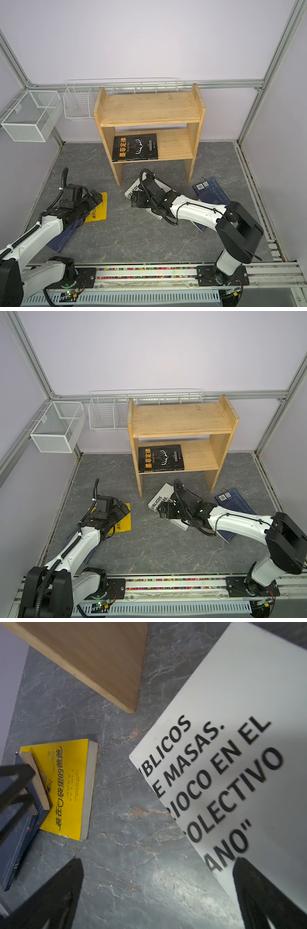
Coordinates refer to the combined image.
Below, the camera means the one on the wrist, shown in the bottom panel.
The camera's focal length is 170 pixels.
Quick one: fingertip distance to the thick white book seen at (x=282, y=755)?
Roughly 11.2 cm.
